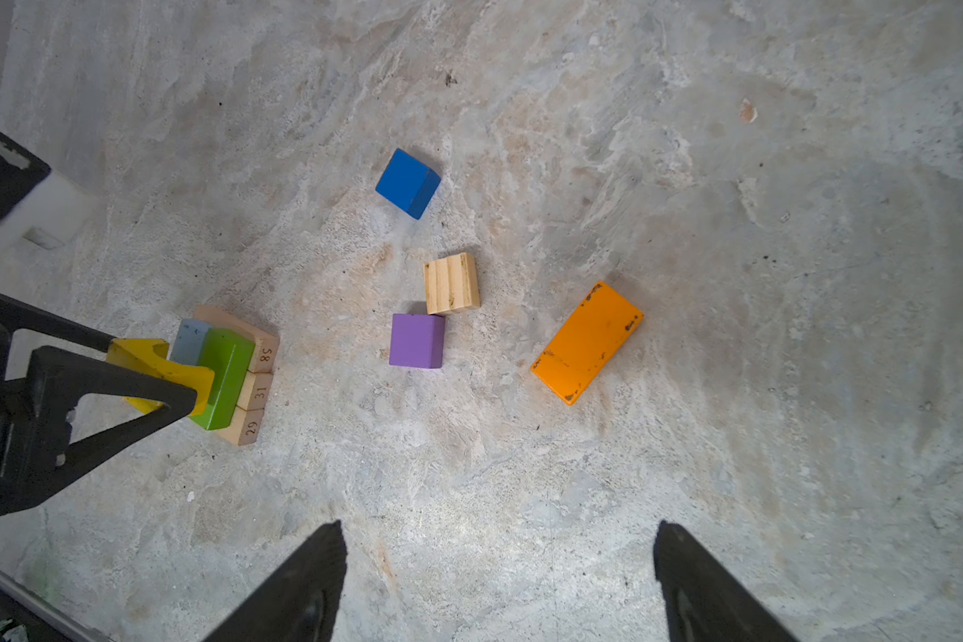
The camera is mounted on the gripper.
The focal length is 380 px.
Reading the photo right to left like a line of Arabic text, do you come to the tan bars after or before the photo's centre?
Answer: After
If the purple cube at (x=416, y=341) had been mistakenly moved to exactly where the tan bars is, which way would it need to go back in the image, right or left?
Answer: Right
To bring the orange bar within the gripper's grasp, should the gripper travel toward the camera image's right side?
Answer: Yes
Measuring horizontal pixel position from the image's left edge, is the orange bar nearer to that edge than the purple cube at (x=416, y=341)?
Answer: No
